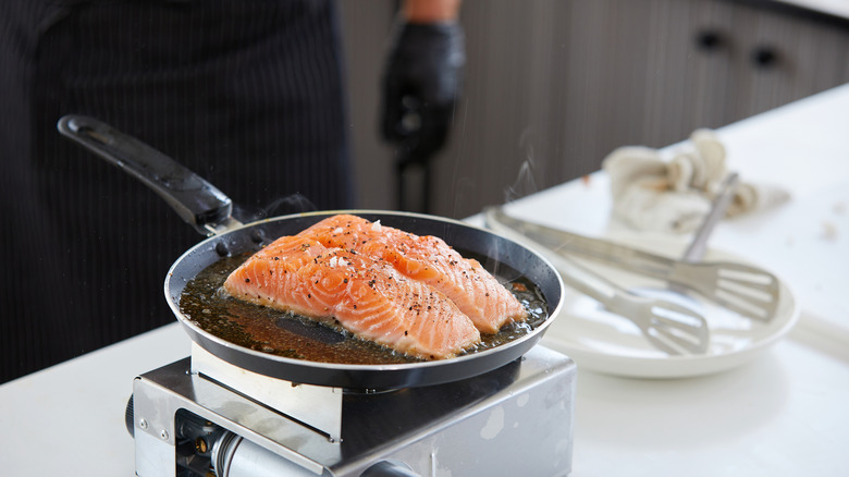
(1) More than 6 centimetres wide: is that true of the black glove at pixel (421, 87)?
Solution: yes
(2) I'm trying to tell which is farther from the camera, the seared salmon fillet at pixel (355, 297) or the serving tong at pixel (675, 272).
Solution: the serving tong
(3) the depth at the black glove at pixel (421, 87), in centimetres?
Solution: 163.1 centimetres
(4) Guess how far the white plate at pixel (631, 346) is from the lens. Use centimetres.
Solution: 96.5 centimetres
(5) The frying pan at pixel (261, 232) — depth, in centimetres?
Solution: 85.8 centimetres
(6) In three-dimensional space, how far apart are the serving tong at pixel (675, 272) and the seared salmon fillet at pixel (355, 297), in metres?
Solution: 0.369 metres
